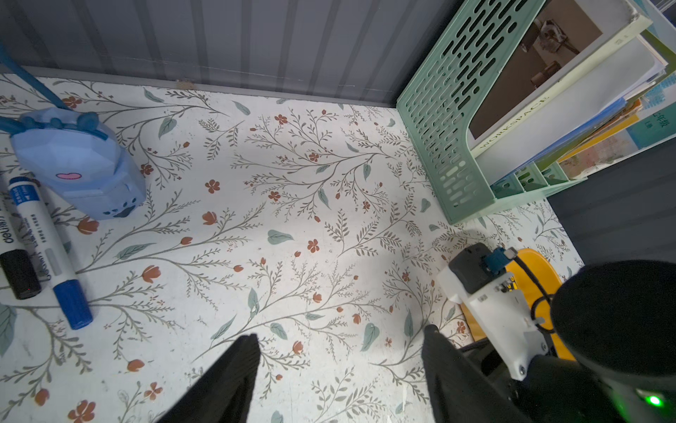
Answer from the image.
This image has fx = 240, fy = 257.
Viewed through the wrist-mounted camera, the green organiser at [440, 100] is displaced vertically from the gripper's boresight by 6.5 cm up.
The lateral shift required before the jaws line up with the green organiser at [440, 100] is 16.7 cm right.
The green organiser at [440, 100] lies ahead of the gripper tips, along the gripper axis, by 35.6 cm.
